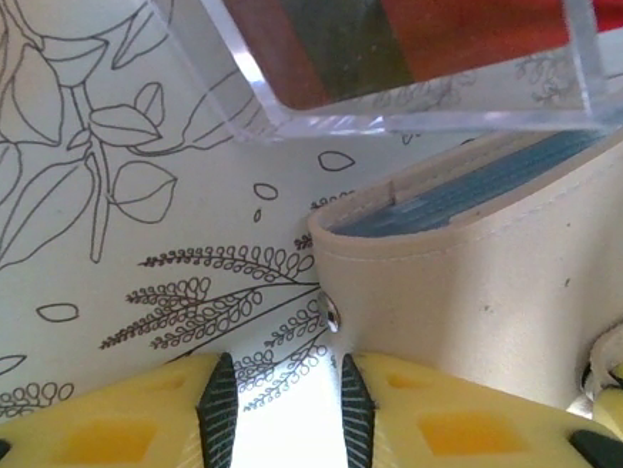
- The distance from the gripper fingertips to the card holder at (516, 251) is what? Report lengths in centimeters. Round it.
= 4
